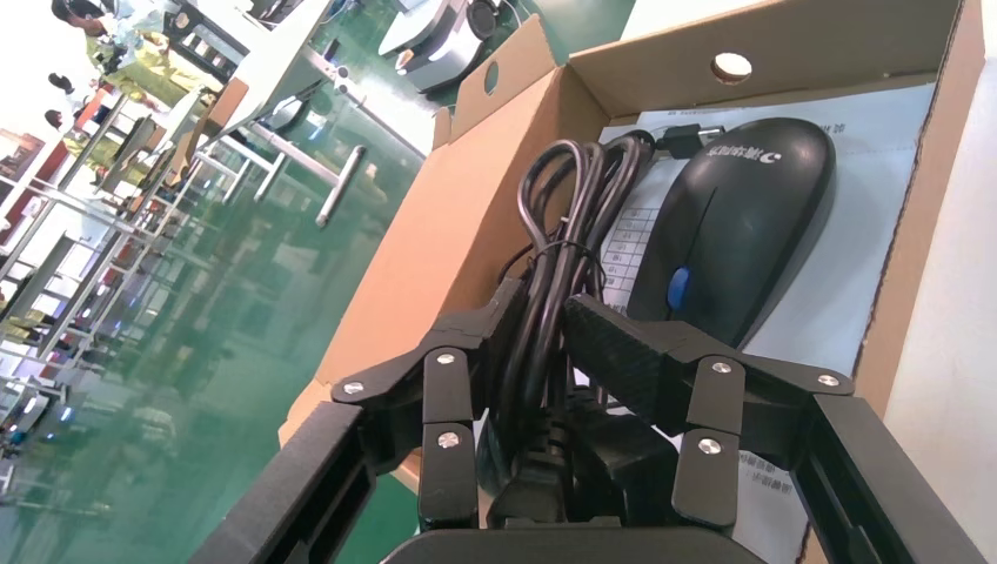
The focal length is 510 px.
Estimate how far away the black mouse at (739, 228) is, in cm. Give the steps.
Physical size ≈ 5.9 cm
Endpoints: (668, 194), (793, 255)
Size in pixels = sqrt((793 - 668)^2 + (255 - 194)^2) = 139 px
Distance from the camera = focal length * physical size / size in pixels = 510 * 5.9 / 139 = 21.6 cm
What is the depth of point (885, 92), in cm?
20.5
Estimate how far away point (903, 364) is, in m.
0.170
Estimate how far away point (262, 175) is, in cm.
421.3
